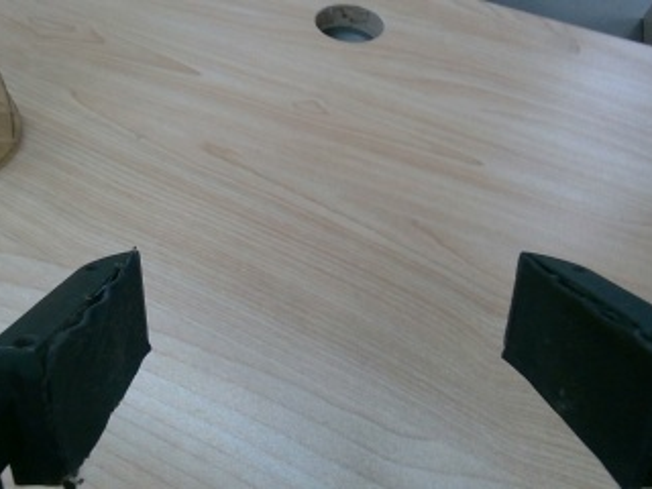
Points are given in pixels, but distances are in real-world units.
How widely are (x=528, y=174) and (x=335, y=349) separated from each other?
0.503ft

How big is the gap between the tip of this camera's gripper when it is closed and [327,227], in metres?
0.10

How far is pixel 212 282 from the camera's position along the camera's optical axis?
19.1 cm

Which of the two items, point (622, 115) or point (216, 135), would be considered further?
point (622, 115)

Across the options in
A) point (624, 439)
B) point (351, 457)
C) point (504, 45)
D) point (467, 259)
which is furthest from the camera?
point (504, 45)

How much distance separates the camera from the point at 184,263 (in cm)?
19.4

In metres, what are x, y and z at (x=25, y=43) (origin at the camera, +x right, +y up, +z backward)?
(-0.191, 0.128, -0.264)

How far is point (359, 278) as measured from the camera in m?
0.20

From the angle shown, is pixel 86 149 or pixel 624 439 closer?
pixel 624 439

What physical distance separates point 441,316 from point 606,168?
0.487 ft

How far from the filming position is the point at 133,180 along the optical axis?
0.22 meters

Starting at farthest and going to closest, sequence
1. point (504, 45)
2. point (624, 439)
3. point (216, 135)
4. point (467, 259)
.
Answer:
point (504, 45) → point (216, 135) → point (467, 259) → point (624, 439)

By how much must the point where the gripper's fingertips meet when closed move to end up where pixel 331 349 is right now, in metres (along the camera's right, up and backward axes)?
(0.003, -0.034, -0.069)

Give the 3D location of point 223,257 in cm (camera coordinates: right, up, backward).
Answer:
(-4.7, -0.6, -19.9)

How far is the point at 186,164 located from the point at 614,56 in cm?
31.2

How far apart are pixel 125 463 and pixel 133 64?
22.8 centimetres

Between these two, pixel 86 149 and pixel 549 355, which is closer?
pixel 549 355

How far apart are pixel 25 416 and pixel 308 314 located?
0.14 meters

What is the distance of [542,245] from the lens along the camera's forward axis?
0.23 metres

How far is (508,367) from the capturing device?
7.42 inches

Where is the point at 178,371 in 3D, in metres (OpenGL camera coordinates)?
(-0.058, -0.050, -0.168)

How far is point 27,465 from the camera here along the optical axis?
59mm

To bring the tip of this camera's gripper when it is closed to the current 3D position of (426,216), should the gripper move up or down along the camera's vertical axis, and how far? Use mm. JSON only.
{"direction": "up", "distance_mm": 22}

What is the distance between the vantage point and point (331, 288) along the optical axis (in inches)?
7.78

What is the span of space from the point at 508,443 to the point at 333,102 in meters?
0.20

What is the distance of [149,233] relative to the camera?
200 mm

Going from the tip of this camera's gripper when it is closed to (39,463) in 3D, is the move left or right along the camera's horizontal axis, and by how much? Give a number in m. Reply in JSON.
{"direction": "left", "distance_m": 0.040}
